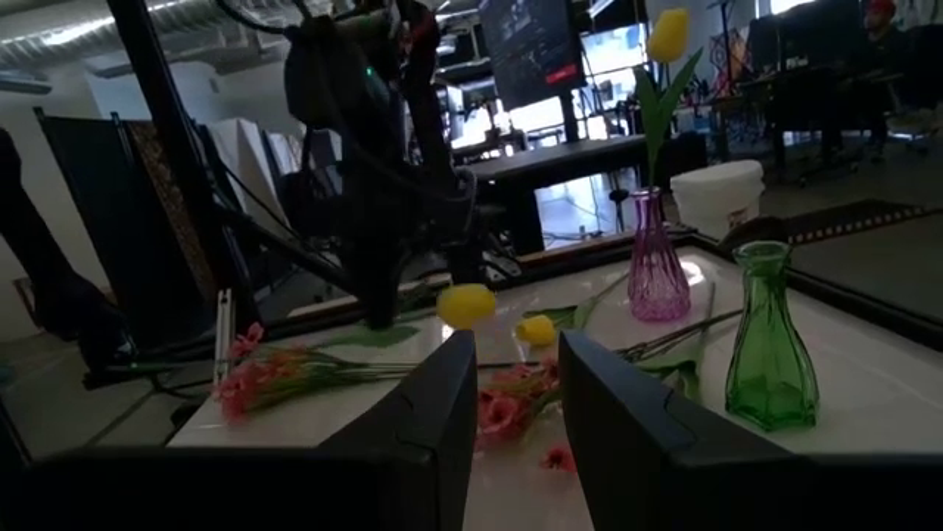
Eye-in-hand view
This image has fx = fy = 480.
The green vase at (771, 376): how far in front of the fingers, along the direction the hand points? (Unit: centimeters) Roughly 20 centimeters.
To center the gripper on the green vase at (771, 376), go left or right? Hmm, right.
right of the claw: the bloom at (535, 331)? Yes.
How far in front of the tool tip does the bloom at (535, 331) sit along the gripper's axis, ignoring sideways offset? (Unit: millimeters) About 385 millimeters along the axis.
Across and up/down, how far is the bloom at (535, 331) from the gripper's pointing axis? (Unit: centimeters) You'd move 6 centimeters right and 20 centimeters down.
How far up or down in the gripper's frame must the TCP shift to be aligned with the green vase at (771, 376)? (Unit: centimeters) Go 14 centimeters down.
